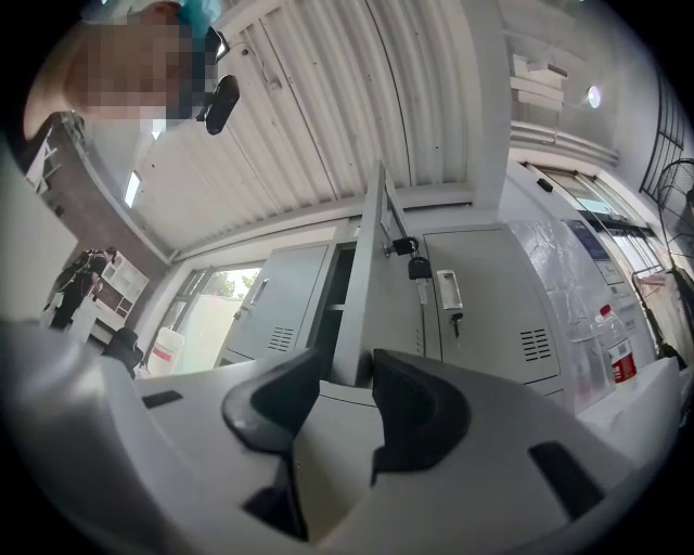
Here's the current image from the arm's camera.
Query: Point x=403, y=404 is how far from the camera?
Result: 2.6 in
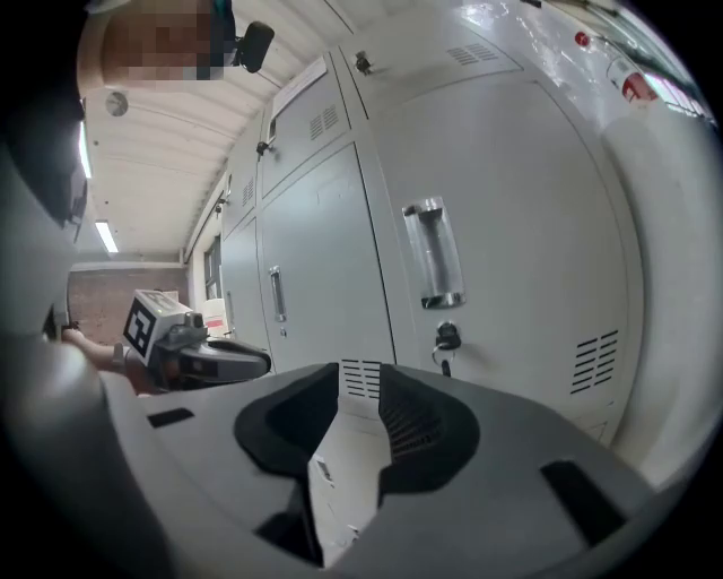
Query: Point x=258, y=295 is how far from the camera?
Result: 14.3 in
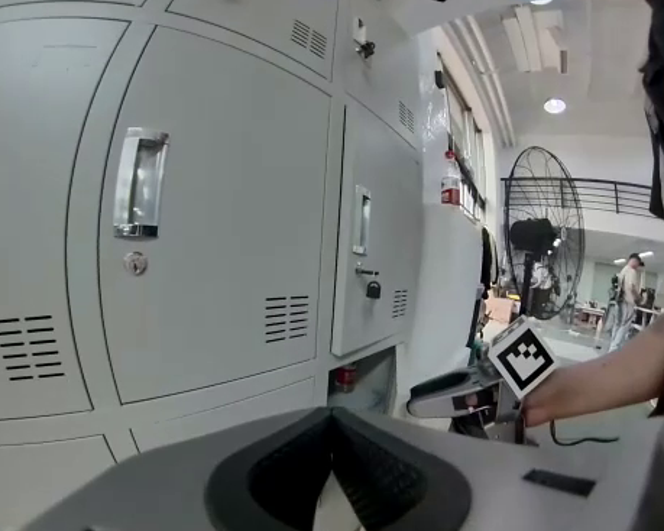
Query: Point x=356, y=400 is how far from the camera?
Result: 23.0 in
